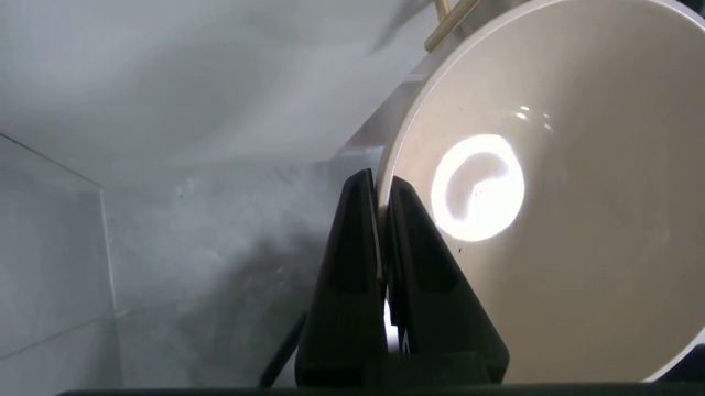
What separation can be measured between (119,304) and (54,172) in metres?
0.31

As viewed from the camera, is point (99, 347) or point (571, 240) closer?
point (571, 240)

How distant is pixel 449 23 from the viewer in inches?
9.87

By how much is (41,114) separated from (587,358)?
1.320 feet

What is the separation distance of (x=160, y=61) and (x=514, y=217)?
25.0 cm

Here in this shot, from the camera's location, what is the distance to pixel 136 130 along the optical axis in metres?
0.37

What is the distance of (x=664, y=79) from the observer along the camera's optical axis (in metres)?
0.13

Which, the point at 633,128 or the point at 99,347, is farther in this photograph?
the point at 99,347

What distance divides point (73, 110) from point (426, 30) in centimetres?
29.8

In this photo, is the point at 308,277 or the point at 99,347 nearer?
the point at 99,347

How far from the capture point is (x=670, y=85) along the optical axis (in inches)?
5.12

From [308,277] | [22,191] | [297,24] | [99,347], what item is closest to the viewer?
[297,24]

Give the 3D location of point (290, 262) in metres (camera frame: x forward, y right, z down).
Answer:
(0.755, -0.126, 0.127)

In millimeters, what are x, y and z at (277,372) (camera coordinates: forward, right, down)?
(525, -107, 251)

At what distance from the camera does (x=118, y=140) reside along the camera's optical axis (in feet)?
1.25

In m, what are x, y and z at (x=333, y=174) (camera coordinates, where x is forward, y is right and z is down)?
(0.809, -0.038, -0.062)

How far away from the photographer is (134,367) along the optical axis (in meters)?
0.64

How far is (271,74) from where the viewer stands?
1.010 ft

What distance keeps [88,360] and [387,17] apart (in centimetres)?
62.6

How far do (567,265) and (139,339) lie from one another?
72.3 cm

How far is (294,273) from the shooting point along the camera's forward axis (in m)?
0.76

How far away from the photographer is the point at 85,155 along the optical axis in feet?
1.33

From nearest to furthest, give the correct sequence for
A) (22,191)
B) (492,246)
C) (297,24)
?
(492,246)
(297,24)
(22,191)
